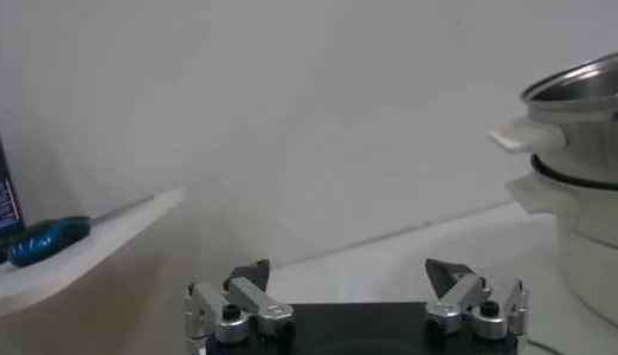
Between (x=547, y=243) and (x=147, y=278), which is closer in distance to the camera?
(x=547, y=243)

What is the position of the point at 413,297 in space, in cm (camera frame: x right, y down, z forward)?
(13.8, 15.7, 50.4)

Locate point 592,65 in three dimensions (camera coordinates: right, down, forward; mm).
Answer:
(335, -132, 438)

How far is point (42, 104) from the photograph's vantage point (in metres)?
0.724

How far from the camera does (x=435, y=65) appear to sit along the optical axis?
63.3 cm

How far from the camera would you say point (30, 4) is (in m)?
0.683

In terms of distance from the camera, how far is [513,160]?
2.152 feet

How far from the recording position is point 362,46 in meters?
0.639

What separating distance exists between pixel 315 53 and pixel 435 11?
0.672 feet

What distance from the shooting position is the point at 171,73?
0.685 m

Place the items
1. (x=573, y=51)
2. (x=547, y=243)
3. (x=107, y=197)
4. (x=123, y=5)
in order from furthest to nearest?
(x=107, y=197)
(x=123, y=5)
(x=573, y=51)
(x=547, y=243)

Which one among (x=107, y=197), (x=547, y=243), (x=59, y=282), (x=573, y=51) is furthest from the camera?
(x=107, y=197)

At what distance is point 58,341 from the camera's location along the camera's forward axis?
2.747 ft

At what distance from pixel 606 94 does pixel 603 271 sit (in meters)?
0.225

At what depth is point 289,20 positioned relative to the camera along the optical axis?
642 millimetres

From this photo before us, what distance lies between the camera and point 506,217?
2.059 ft

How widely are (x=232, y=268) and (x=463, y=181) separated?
18.16 inches

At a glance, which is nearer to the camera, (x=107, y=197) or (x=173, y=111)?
(x=173, y=111)

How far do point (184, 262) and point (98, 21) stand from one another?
455 millimetres

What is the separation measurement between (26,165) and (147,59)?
1.047ft

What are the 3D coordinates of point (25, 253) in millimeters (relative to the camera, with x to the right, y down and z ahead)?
(-307, 83, 434)

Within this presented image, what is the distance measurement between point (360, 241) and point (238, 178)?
0.833ft
